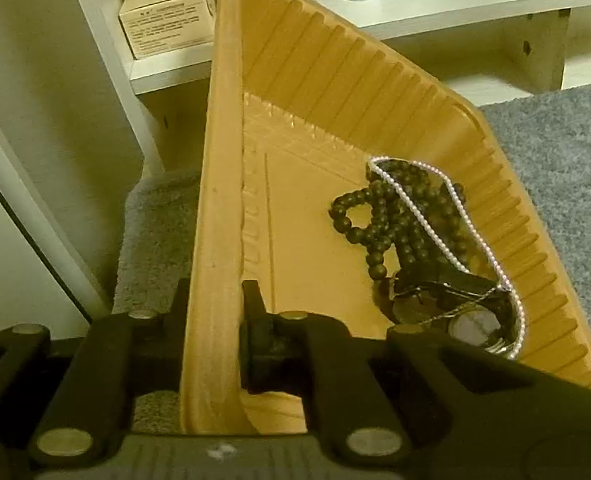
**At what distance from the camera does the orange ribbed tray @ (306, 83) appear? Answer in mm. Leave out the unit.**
298

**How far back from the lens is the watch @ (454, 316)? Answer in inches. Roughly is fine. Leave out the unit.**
10

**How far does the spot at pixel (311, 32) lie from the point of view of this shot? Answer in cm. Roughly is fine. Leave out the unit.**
28

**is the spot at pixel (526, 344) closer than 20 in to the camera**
yes

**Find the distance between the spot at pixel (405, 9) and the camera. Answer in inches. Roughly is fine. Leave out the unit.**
13

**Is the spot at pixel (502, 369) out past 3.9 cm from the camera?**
yes

